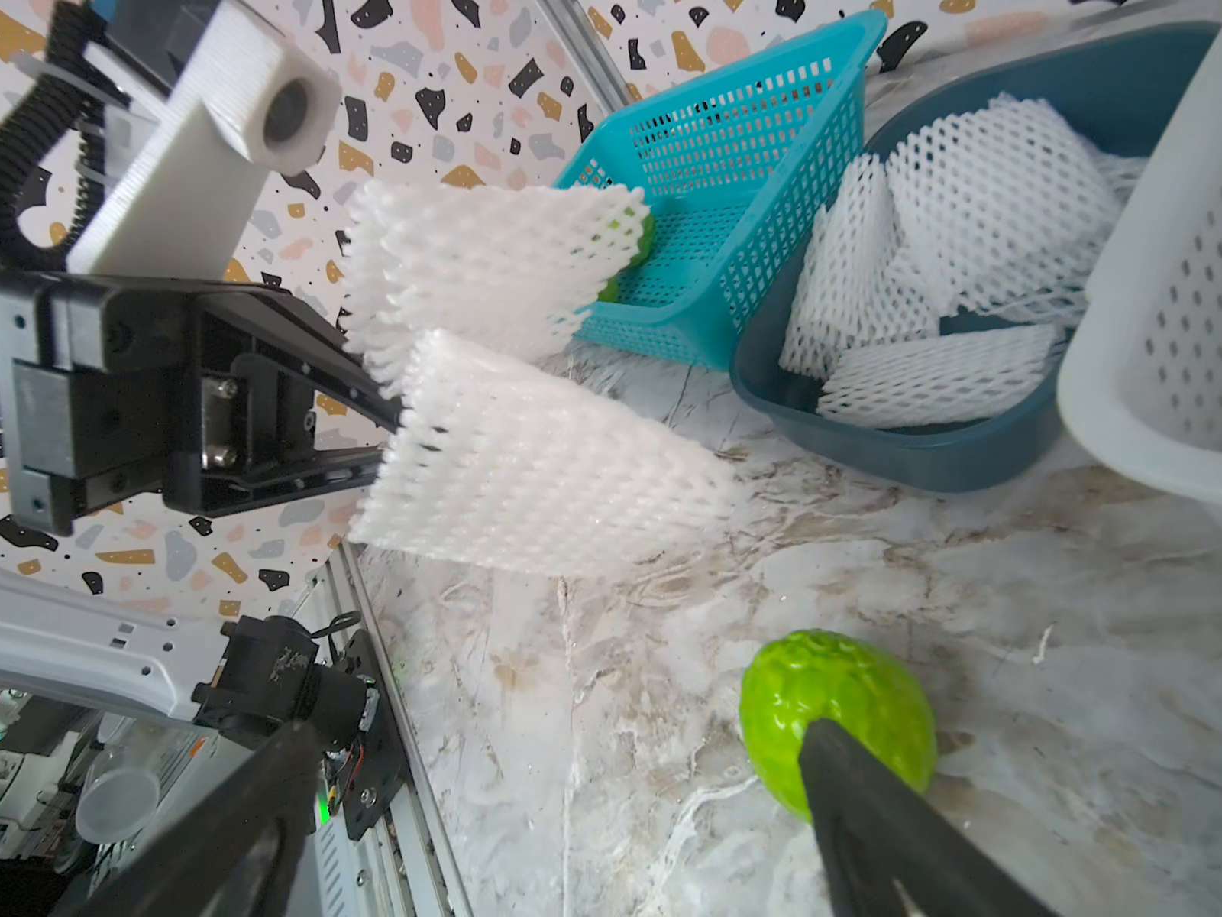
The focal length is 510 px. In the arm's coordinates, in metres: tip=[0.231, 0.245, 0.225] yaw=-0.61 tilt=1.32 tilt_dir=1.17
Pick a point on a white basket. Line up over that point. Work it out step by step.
White basket: pixel (1159, 361)
Where the gripper would land: (891, 893)
Offset right in the image: about 0.155 m
Offset up in the image: about 0.111 m
Image right, in the arm's axes = (cos(yaw), sin(yaw)) = (cos(-0.61), sin(-0.61)) = (0.820, -0.573)
Image up, in the arm's axes = (-sin(yaw), cos(yaw)) = (0.573, 0.820)
Move = offset right * image right + offset up * image up = 0.155 * (0.820, -0.573) + 0.111 * (0.573, 0.820) = (0.191, 0.002) m
New position = tip + move = (0.231, 0.245) + (0.191, 0.002) = (0.422, 0.247) m
Length of the move = sqrt(0.191^2 + 0.002^2) = 0.191 m
Lined up before moving (within 0.02 m)? 0.191 >= 0.02, so no
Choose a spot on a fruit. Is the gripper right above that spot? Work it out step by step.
Fruit: pixel (818, 673)
Where the gripper would land: (891, 893)
Offset right in the image: about 0.015 m (as if seen from straight overhead; perspective puts the point's pixel left of the landing spot)
Offset up in the image: about 0.057 m
Image right, in the arm's axes = (cos(yaw), sin(yaw)) = (cos(-0.61), sin(-0.61)) = (0.820, -0.573)
Image up, in the arm's axes = (-sin(yaw), cos(yaw)) = (0.573, 0.820)
Move = offset right * image right + offset up * image up = 0.015 * (0.820, -0.573) + 0.057 * (0.573, 0.820) = (0.045, 0.038) m
New position = tip + move = (0.231, 0.245) + (0.045, 0.038) = (0.276, 0.283) m
Length of the move = sqrt(0.045^2 + 0.038^2) = 0.059 m
Lined up (within 0.02 m)? 0.059 >= 0.02, so no
